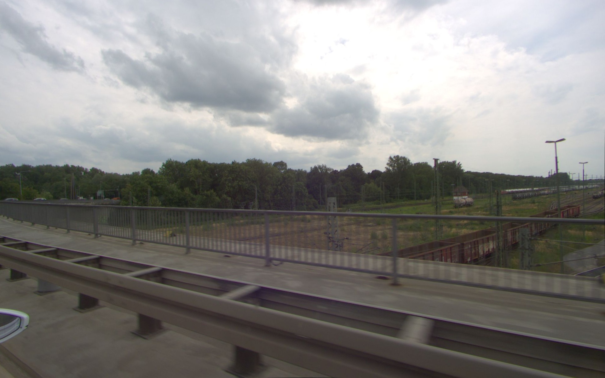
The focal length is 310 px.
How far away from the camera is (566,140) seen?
21346 millimetres

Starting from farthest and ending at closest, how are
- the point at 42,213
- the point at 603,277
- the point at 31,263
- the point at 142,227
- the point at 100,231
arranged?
the point at 603,277 > the point at 42,213 > the point at 100,231 > the point at 142,227 > the point at 31,263

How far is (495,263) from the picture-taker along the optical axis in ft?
130

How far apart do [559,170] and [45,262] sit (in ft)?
91.5

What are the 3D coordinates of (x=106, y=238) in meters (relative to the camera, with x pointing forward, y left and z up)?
(9.21, 5.86, -1.24)

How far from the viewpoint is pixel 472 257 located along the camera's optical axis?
37084 mm

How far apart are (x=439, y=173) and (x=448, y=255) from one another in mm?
23491

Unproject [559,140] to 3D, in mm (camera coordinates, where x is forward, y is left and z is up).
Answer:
(21554, -17901, 3611)

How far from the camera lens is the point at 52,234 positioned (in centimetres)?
1033

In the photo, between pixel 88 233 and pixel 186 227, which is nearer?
pixel 186 227

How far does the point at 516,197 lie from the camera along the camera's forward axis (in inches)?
1774

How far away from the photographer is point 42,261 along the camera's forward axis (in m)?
4.09

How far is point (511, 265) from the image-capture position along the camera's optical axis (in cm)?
3426

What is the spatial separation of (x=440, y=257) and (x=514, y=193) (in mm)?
22235

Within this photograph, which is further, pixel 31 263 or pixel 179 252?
pixel 179 252

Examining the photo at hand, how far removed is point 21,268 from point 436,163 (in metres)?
56.3

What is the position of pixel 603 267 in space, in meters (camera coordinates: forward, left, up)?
(35.70, -34.71, -8.13)

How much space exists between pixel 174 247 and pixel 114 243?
212cm

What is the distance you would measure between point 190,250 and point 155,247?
1241mm

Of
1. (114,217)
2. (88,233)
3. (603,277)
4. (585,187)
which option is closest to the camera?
(114,217)

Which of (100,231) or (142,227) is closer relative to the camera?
(142,227)

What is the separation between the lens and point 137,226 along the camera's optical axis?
27.4 ft

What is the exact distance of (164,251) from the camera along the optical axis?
23.3 feet
